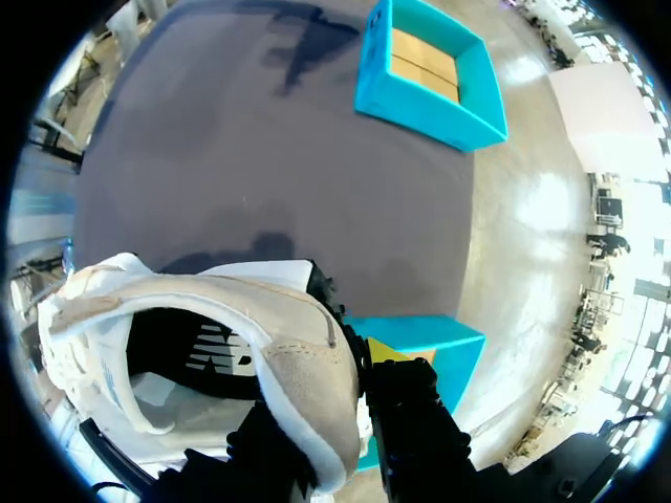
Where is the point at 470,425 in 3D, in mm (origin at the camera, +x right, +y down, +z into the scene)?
(1802, 2530, 2218)

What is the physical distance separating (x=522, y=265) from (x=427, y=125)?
2347 mm

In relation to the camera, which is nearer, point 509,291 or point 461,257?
point 461,257

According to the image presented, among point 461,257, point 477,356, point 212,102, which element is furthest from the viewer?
point 461,257

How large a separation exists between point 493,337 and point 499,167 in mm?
1729

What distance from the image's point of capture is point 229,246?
1.079 feet

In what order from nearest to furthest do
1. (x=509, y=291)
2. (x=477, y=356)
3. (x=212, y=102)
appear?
(x=212, y=102)
(x=477, y=356)
(x=509, y=291)

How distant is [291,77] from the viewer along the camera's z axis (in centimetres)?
31.0

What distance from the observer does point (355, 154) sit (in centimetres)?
37.4

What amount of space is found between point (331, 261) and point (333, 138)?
22.3 centimetres

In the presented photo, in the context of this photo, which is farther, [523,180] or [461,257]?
[523,180]

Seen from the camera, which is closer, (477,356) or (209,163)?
(209,163)

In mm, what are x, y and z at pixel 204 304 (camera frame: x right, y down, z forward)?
(-55, 18, 69)

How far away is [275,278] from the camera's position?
0.116 meters

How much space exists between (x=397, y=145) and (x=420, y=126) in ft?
0.222

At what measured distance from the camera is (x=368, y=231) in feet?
1.320

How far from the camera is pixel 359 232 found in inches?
15.63

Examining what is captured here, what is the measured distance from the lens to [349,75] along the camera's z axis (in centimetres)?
34.4

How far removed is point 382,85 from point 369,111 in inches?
3.59

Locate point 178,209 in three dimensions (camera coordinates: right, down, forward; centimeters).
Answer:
(-29.4, -8.4, 28.9)

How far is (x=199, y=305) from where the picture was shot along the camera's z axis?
6.9cm

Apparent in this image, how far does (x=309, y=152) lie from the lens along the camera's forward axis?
0.349 m

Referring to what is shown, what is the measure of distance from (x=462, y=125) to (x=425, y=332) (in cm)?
40.6
